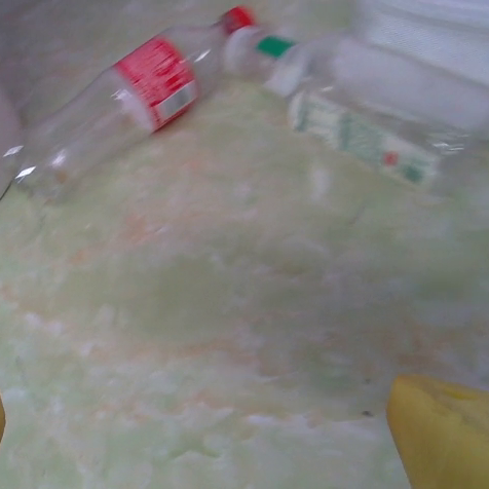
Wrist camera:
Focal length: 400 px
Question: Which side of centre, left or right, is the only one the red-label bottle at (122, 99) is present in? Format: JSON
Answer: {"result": "left"}

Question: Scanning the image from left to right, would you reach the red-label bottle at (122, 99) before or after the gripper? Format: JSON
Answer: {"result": "before"}

